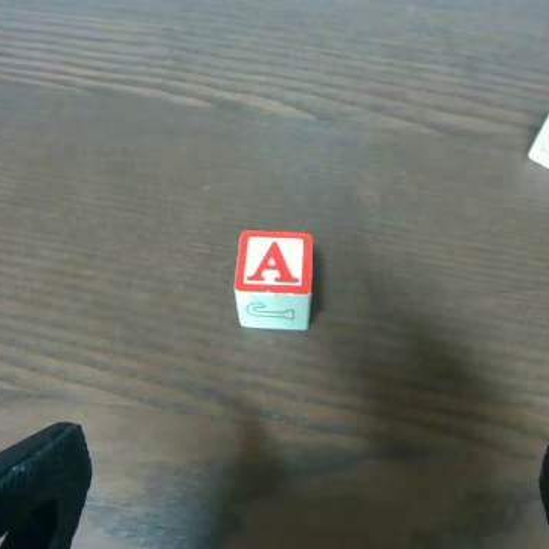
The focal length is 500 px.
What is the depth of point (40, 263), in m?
0.230
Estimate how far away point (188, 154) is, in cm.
27.2
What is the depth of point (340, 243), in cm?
24.3
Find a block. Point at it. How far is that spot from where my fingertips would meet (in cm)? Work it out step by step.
Where the fingertips would meet: at (306, 451), depth ~ 9.5 cm
Block: at (272, 281), depth ~ 19.3 cm
Ahead = object depth - fingertip depth = 19.3 - 9.5 = 9.8 cm
Right of the fingertips ~ -1.4 cm
Down from the fingertips ~ -3.2 cm
Distance = sqrt(ahead**2 + right**2 + down**2) = sqrt(9.8**2 + (-1.4)**2 + (-3.2)**2) = 10.4 cm
